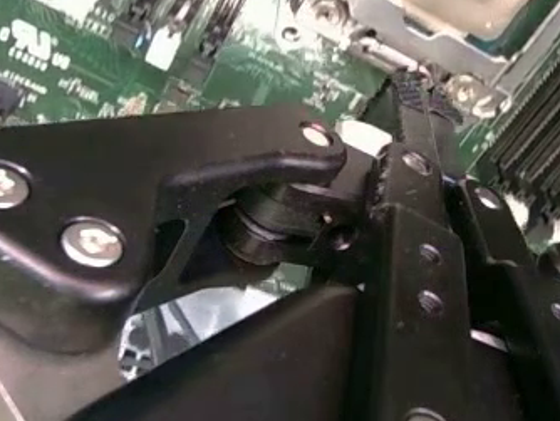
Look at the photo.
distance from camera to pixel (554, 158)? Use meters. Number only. 0.202
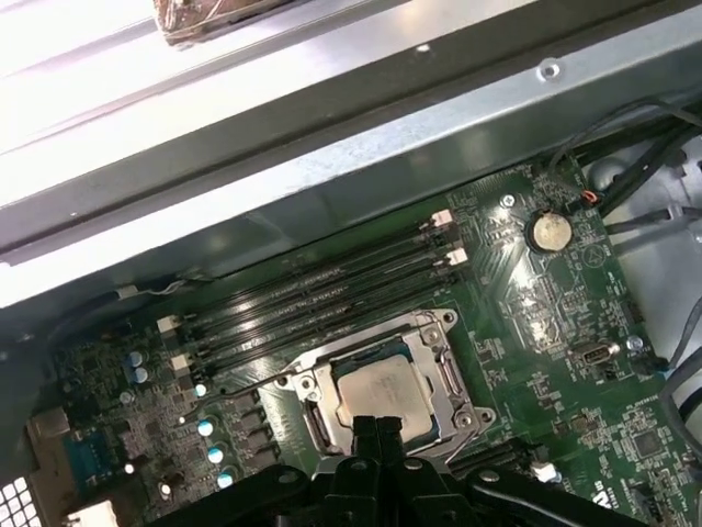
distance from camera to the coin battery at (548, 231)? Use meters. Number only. 0.226
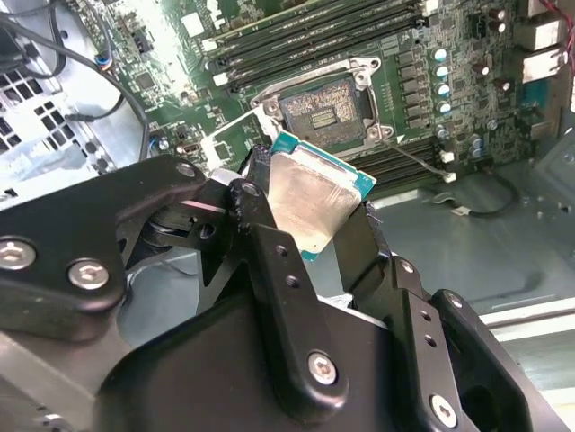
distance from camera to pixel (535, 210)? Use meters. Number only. 0.258
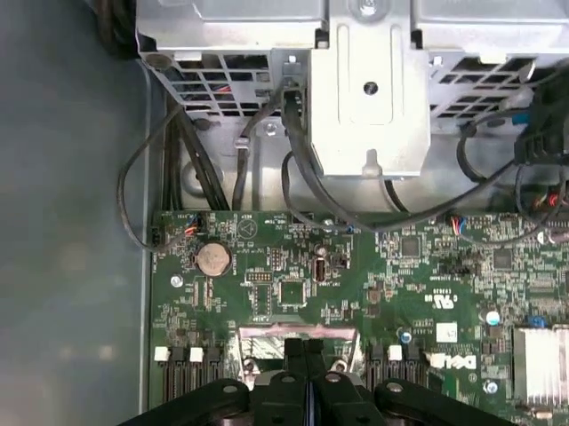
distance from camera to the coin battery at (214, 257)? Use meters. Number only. 0.215
